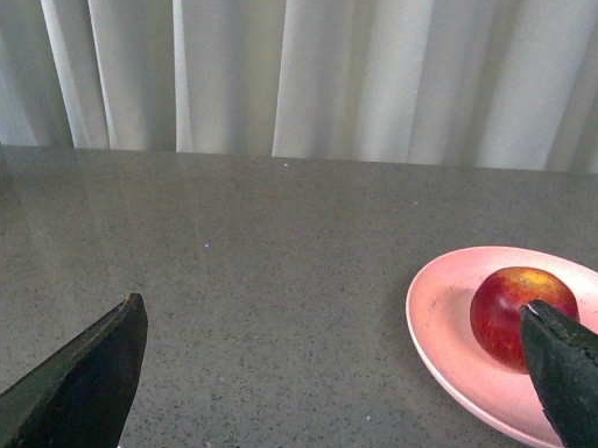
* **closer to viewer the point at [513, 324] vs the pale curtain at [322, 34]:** point at [513, 324]
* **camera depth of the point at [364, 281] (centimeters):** 48.2
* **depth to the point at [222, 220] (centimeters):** 57.7
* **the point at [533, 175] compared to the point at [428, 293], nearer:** point at [428, 293]
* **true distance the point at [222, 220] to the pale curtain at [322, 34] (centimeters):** 28.7
